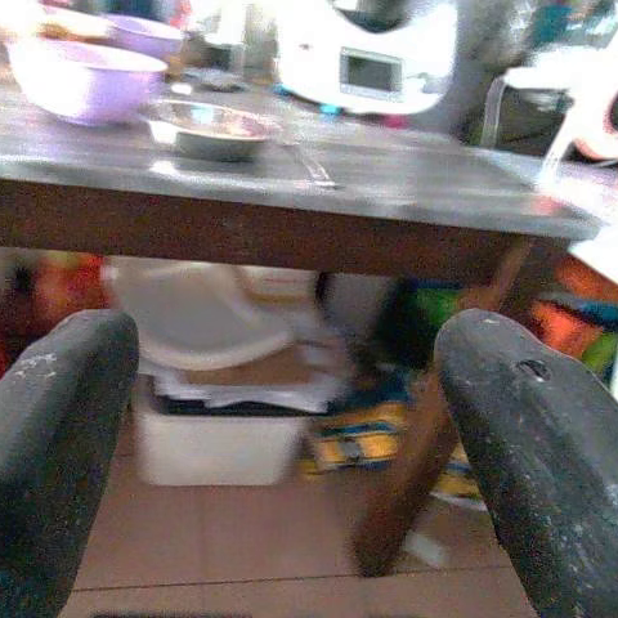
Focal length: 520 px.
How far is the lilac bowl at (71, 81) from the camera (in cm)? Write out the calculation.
True size ≈ 14.1 cm
Edge pixels: (13, 73), (153, 94)
Size in pixels = √((153 − 13)² + (94 − 73)²) = 142 px
Distance from the camera = focal length × true size / size in pixels = 520 × 14.1 / 142 = 51.6 cm
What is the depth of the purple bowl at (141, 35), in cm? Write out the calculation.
True size ≈ 10.4 cm
Edge pixels: (113, 29), (181, 45)
Size in pixels = √((181 − 113)² + (45 − 29)²) = 70 px
Distance from the camera = focal length × true size / size in pixels = 520 × 10.4 / 70 = 77.3 cm
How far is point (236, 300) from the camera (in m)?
1.073
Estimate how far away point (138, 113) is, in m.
0.530
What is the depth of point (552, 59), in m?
0.905
